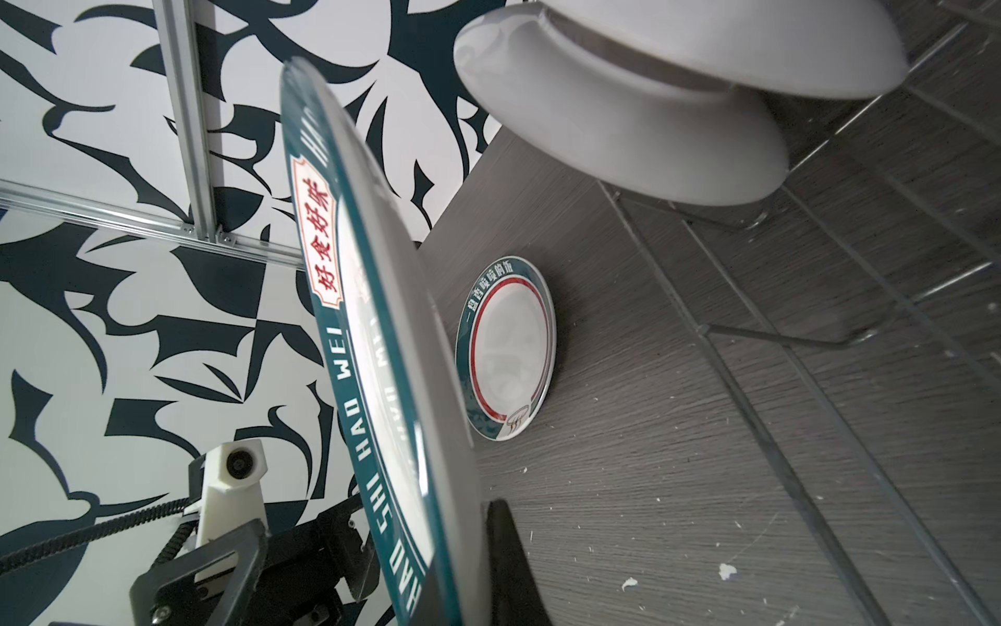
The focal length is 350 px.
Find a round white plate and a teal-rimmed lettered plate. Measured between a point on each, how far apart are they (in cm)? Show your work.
Round white plate: pixel (690, 144), depth: about 15.2 cm
Teal-rimmed lettered plate: pixel (505, 340), depth: about 42.9 cm
Gap across the image: about 11.3 cm
Depth gap = 42.9 - 15.2 = 27.7 cm
Straight-line distance = sqrt(gap across the image^2 + depth gap^2) = sqrt(11.3^2 + 27.7^2) = 29.9 cm
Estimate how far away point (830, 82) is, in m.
0.118
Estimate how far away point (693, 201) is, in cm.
14.9
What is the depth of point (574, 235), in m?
0.360
